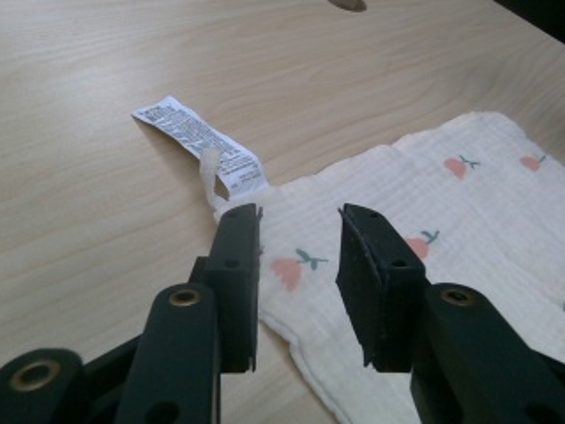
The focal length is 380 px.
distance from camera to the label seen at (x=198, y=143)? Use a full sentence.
The image puts the label seen at (x=198, y=143) at a depth of 8.4 in.
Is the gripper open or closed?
The gripper is open, with a gap between its two black jaws.
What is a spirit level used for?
A spirit level is used to check whether a surface is perfectly horizontal or vertical.
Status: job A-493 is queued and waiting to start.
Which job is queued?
The queued job is A-493.
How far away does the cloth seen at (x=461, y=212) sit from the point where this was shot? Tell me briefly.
The depth of the cloth seen at (x=461, y=212) is 9.7 in.
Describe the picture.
Two black gripper jaws are in front of a white cloth with a pinkish fruit-like pattern and a printed white tag, lying on a light wood-grain surface.
